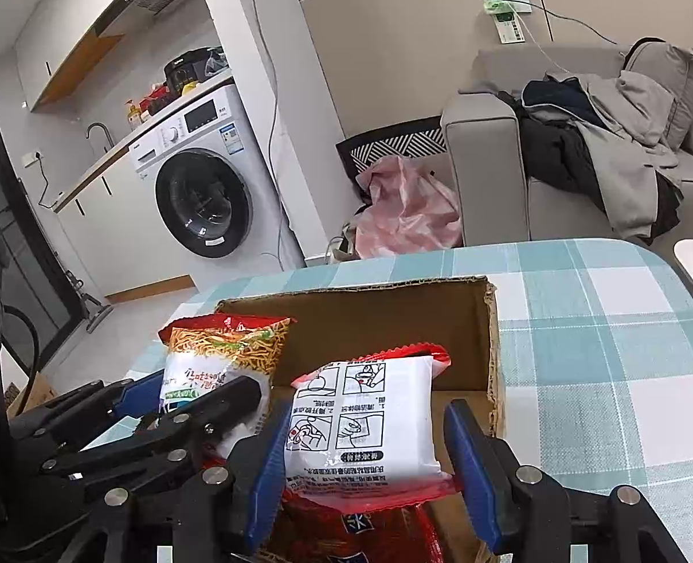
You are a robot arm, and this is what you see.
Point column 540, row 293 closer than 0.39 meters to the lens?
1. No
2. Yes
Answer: 2
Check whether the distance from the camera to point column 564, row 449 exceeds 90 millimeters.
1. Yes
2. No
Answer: 1
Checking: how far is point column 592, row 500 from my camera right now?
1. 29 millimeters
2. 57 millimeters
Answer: 2
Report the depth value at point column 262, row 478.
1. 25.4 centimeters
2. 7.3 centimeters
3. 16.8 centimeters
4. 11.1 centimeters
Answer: 2
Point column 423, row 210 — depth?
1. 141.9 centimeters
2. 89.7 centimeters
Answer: 1
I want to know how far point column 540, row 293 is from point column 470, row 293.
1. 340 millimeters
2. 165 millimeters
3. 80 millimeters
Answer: 2
